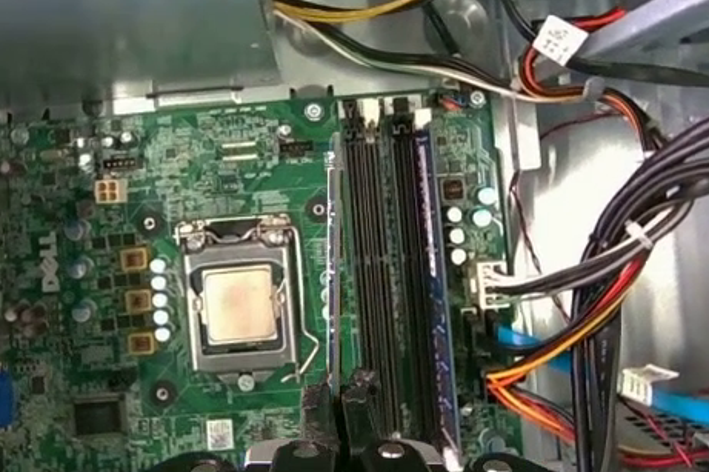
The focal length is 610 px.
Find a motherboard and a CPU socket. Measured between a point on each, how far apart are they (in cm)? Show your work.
Motherboard: at (189, 263), depth ≈ 26.3 cm
CPU socket: at (242, 263), depth ≈ 26.4 cm
Offset in the image plane ≈ 2.3 cm
Depth offset = 26.4 - 26.3 = 0.1 cm
Total distance = sqrt(offset in the image plane^2 + depth offset^2) = sqrt(2.3^2 + 0.1^2) = 2.3 cm
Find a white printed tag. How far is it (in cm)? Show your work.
Pixel: (559, 39)
Edge pixels: (540, 30), (577, 50)
Span in pixels = sqrt((577 - 540)^2 + (50 - 30)^2) = 42 px
Actual span ≈ 1.3 cm
Depth = focal length * actual span / span in pixels = 610 * 1.3 / 42 = 18.9 cm
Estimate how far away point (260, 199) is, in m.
0.27
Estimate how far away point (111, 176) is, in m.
0.27
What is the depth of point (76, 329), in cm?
26.8
